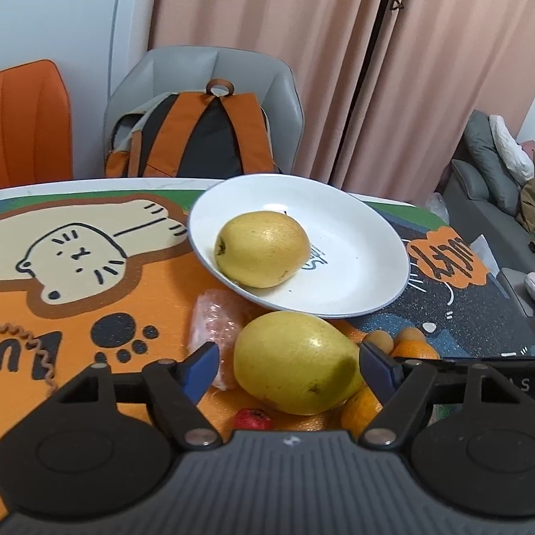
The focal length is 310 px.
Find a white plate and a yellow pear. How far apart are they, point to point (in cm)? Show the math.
White plate: pixel (356, 270), depth ~ 30.4 cm
Yellow pear: pixel (292, 361), depth ~ 15.9 cm
Difference across the image ~ 8.3 cm
Depth difference = 30.4 - 15.9 = 14.5 cm
Straight-line distance = sqrt(difference across the image**2 + depth difference**2) = sqrt(8.3**2 + 14.5**2) = 16.7 cm
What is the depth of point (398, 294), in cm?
23.8
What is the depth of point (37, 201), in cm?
28.1
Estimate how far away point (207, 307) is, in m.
0.209
